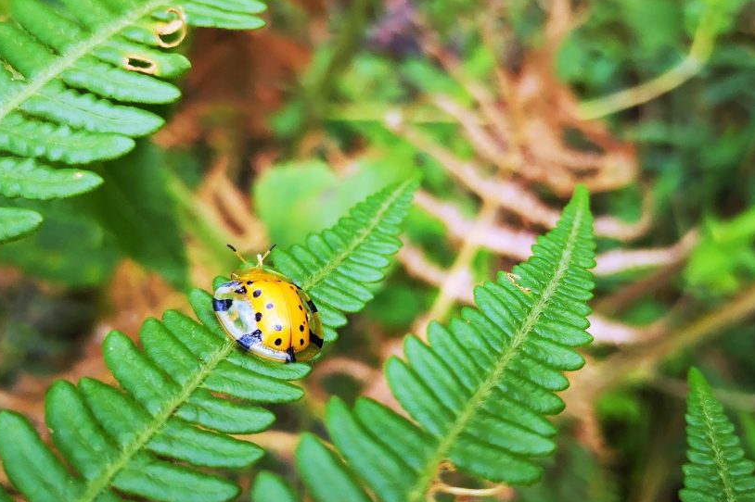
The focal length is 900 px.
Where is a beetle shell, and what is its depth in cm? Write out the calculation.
Position in the image: (269, 316)
Edges: (219, 285), (321, 347)
Apparent size = sqrt((321 - 219)**2 + (347 - 285)**2) = 119 px
True size ~ 1.0 cm
Distance = focal length * true size / apparent size = 900 * 1.0 / 119 = 7.6 cm
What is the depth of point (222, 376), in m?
0.07
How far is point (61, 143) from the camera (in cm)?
7.2
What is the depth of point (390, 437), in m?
0.07
